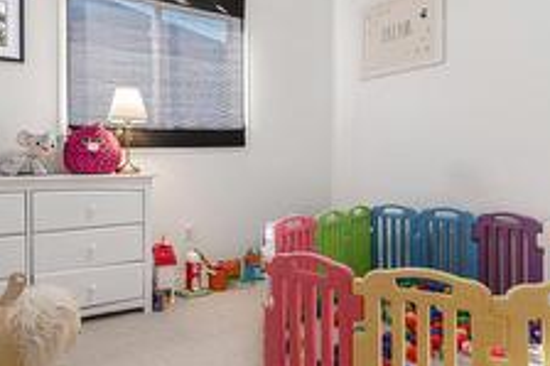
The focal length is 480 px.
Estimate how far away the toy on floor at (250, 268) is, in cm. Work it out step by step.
Edges: (251, 248), (251, 283)
Actual size ≈ 26.9 cm
Size in pixels = 283 - 248 = 35 px
Distance = focal length · actual size / size in pixels = 480 · 26.9 / 35 = 368.9 cm
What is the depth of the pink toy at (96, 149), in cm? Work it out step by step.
Edges: (63, 150), (123, 150)
Actual size ≈ 34.8 cm
Size in pixels = 123 - 63 = 60 px
Distance = focal length · actual size / size in pixels = 480 · 34.8 / 60 = 278.4 cm
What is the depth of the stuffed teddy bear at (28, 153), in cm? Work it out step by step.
Edges: (0, 166), (57, 166)
Actual size ≈ 32.4 cm
Size in pixels = 57 - 0 = 57 px
Distance = focal length · actual size / size in pixels = 480 · 32.4 / 57 = 272.8 cm
